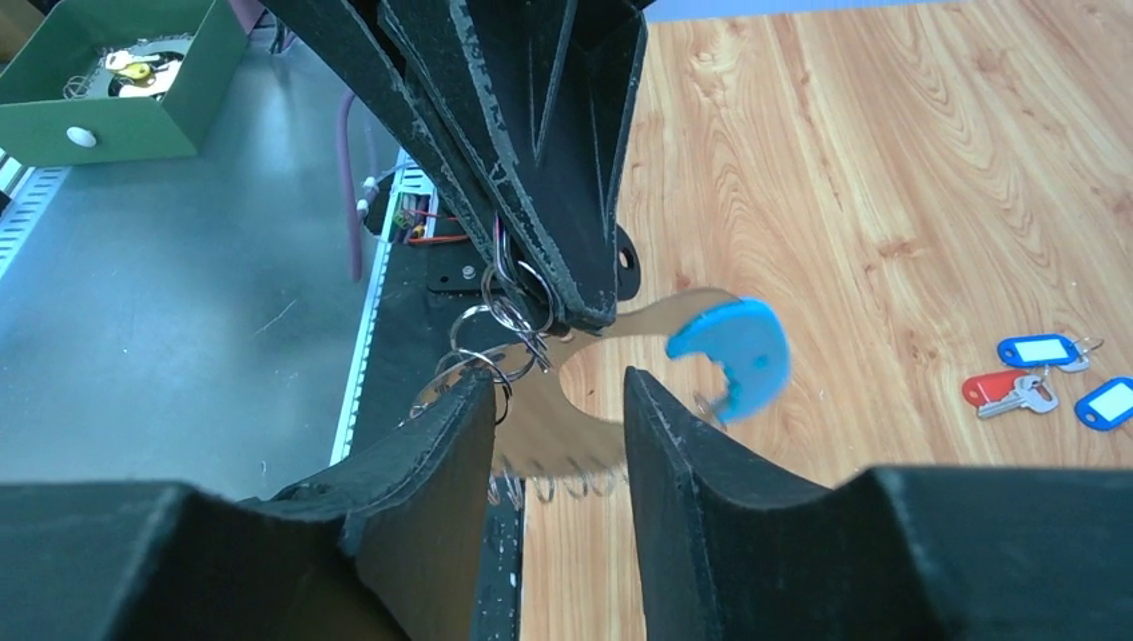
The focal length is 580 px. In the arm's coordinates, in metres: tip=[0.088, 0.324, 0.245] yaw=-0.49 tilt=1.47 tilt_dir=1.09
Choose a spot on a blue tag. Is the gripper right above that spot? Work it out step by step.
Blue tag: pixel (1048, 347)
Spot straight below the gripper: (544, 420)
Error right in the image ≈ 0.321 m
Error up in the image ≈ 0.128 m
Image right, in the arm's axes = (cos(yaw), sin(yaw)) = (cos(-0.49), sin(-0.49)) = (0.882, -0.471)
Image up, in the arm's axes = (-sin(yaw), cos(yaw)) = (0.471, 0.882)
Move = error right × image right + error up × image up = 0.321 × (0.882, -0.471) + 0.128 × (0.471, 0.882) = (0.343, -0.038) m
New position = tip + move = (0.088, 0.324) + (0.343, -0.038) = (0.431, 0.286) m
Distance to move = √(0.343² + (-0.038)²) = 0.345 m
Lined up (within 0.02 m)? 0.345 ≥ 0.02, so no
